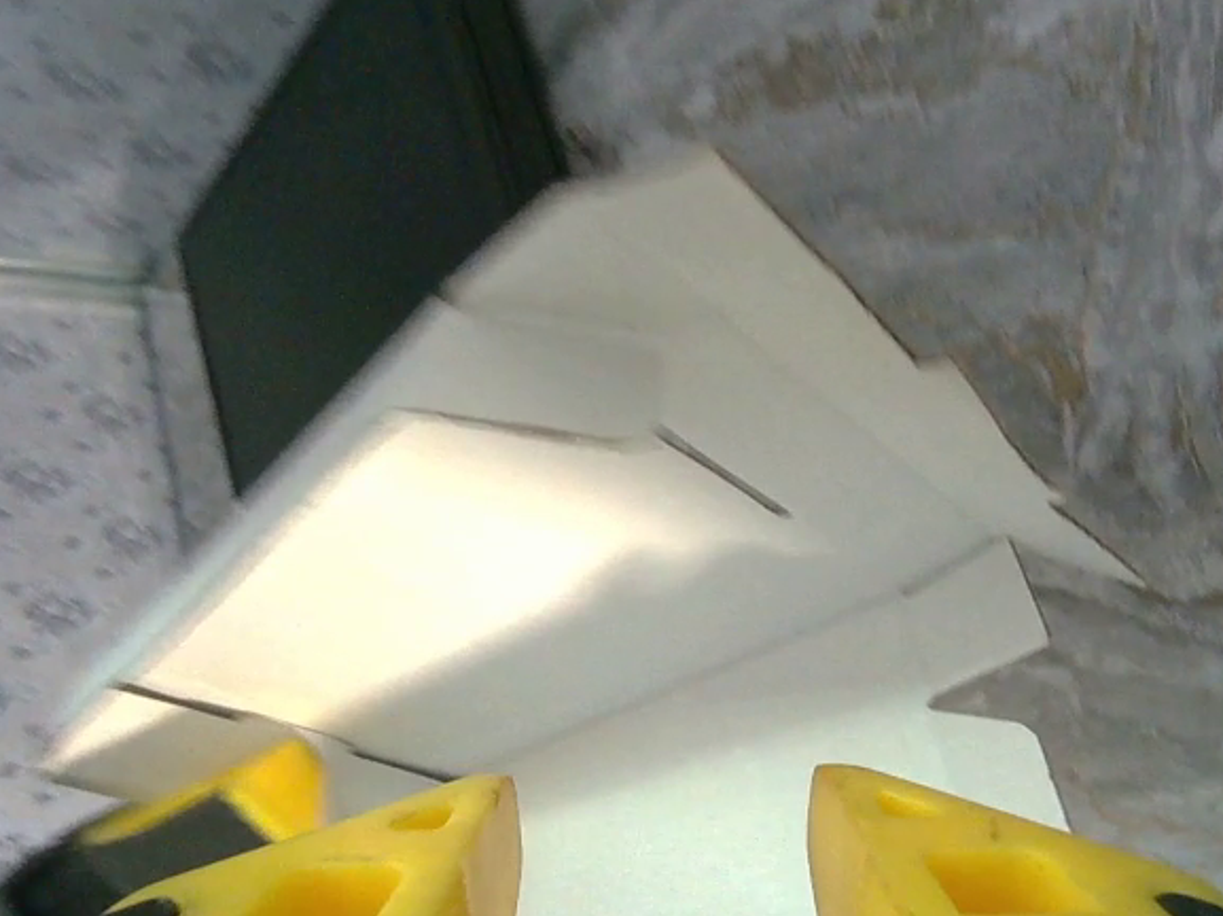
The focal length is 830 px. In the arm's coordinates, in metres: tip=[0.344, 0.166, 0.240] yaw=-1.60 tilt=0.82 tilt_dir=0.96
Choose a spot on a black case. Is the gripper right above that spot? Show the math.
Black case: at (401, 141)
Spot straight below the gripper: (1003, 649)
Offset right in the image ~ -0.279 m
Offset up in the image ~ 0.194 m
Image right, in the arm's axes = (cos(yaw), sin(yaw)) = (cos(-1.60), sin(-1.60)) = (-0.029, -1.000)
Image up, in the arm's axes = (-sin(yaw), cos(yaw)) = (1.000, -0.029)
Move = offset right * image right + offset up * image up = -0.279 * (-0.029, -1.000) + 0.194 * (1.000, -0.029) = (0.202, 0.273) m
Target = tip + move = (0.344, 0.166) + (0.202, 0.273) = (0.546, 0.439) m
Length of the move = sqrt(0.202**2 + 0.273**2) = 0.340 m
Lined up (within 0.02 m)? 0.340 >= 0.02, so no
